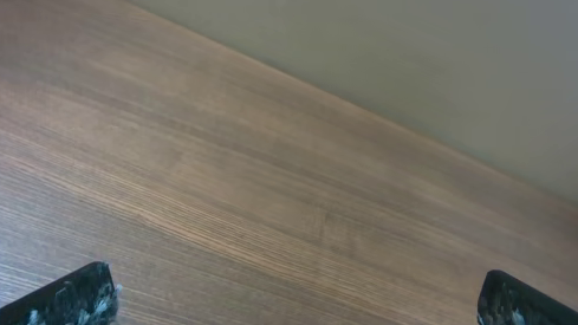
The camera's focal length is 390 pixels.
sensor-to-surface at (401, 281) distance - 15.0 inches
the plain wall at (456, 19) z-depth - 21.8 inches
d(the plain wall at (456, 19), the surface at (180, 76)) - 16.1 inches
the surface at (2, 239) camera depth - 10.5 inches
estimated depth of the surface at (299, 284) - 13.1 inches
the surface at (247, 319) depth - 11.5 inches
